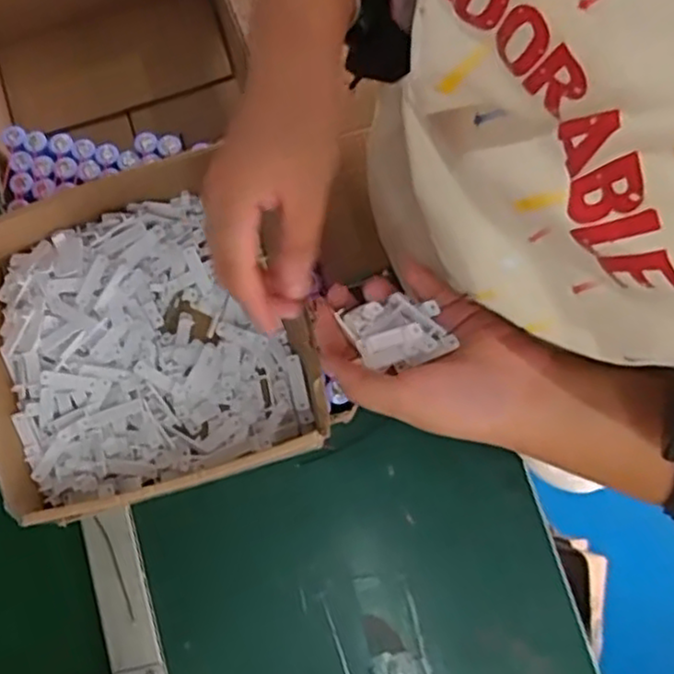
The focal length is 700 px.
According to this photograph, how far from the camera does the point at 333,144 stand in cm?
34.6

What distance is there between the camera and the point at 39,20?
56.2 cm

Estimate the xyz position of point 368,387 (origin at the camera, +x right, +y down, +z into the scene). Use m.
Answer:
(0.012, 0.026, 0.380)

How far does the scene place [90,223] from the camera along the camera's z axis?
46.1 centimetres

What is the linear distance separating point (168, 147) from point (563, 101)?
1.071 ft

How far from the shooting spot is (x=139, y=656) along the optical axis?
0.516 metres

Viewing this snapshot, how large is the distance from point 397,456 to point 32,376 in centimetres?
27.5

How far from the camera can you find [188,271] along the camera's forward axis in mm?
474

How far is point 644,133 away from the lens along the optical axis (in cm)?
23.8

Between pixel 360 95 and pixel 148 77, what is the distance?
0.708 ft

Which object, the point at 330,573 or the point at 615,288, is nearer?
the point at 615,288

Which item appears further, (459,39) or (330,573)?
(330,573)

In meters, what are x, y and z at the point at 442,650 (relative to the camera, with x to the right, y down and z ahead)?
(0.068, 0.225, 0.532)

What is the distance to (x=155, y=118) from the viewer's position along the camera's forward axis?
58.8cm

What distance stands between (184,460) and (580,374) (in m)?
0.240

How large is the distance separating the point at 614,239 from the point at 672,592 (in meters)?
1.173

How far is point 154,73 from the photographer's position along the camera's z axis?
58.2 cm

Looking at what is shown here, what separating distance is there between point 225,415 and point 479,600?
23.2 centimetres

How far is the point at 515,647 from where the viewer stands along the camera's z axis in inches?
20.83

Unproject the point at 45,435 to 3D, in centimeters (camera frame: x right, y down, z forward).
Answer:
(-19.8, 6.5, 44.5)
